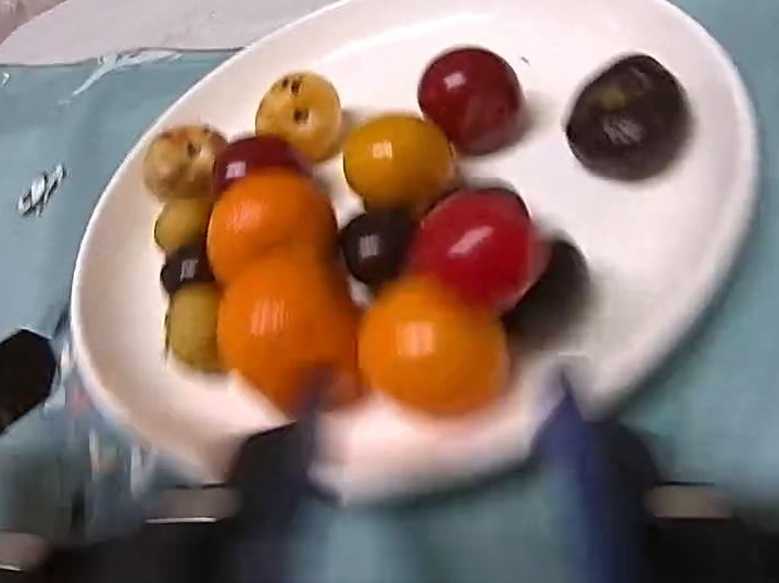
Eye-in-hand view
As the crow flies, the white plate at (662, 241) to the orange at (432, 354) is three inches.
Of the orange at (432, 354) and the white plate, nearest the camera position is the orange.
